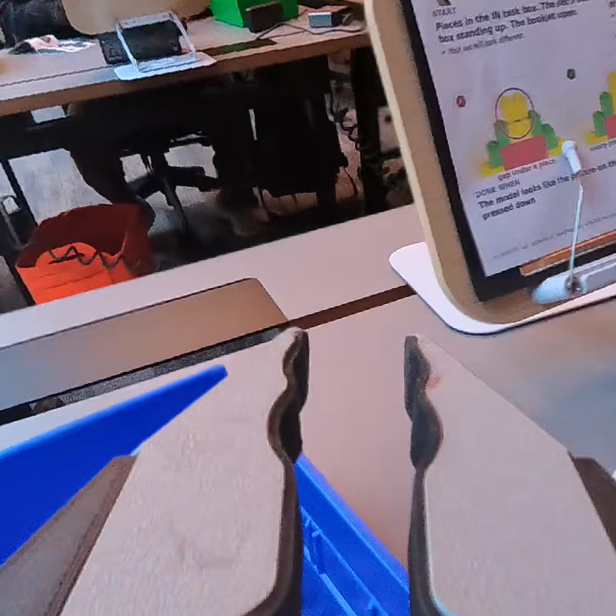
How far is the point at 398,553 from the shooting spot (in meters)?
0.306

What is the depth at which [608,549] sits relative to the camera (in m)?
0.072

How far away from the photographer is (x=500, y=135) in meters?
0.384

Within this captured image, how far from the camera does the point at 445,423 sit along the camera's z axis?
3.86 inches

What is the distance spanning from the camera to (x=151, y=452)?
95mm

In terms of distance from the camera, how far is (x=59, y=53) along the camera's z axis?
1926 millimetres
